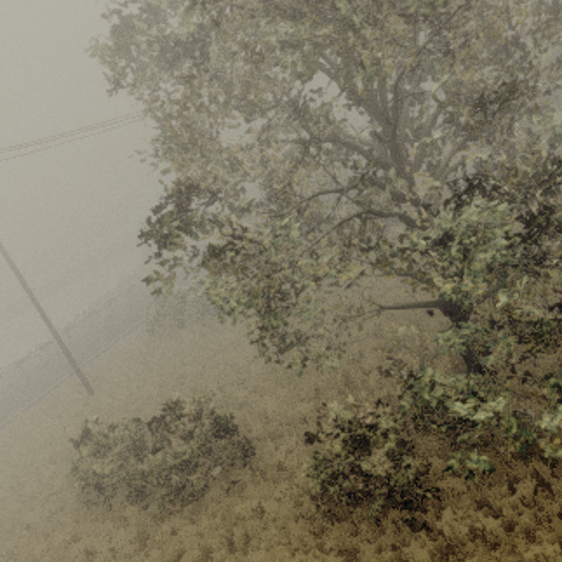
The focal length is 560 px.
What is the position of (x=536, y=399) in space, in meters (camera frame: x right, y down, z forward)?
(6.04, 2.87, 13.48)

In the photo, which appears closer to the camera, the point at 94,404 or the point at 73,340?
the point at 94,404

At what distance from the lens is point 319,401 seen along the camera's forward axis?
17.4m

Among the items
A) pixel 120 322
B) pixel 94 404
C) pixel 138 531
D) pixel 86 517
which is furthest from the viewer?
pixel 120 322

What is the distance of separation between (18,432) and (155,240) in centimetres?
2131

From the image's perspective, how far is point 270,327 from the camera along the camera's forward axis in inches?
446

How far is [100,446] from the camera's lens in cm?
1599

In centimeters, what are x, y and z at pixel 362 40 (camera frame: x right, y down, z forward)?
(124, -372, 900)

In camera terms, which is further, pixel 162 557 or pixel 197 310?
pixel 197 310

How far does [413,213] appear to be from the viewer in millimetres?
11568

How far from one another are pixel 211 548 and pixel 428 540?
17.7 ft

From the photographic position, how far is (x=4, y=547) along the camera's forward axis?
16930mm

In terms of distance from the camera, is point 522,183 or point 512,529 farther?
point 512,529

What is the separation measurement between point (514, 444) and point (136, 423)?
11592 mm

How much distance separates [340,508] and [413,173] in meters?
7.71

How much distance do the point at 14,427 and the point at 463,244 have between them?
2430 centimetres

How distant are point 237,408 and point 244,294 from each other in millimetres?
10121

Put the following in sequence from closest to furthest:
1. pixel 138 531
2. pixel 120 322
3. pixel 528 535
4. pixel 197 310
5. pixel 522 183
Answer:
1. pixel 522 183
2. pixel 528 535
3. pixel 138 531
4. pixel 197 310
5. pixel 120 322

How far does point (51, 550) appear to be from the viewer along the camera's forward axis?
15724mm

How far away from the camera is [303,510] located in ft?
42.7

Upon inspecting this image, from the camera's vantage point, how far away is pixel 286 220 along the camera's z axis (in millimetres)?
11040
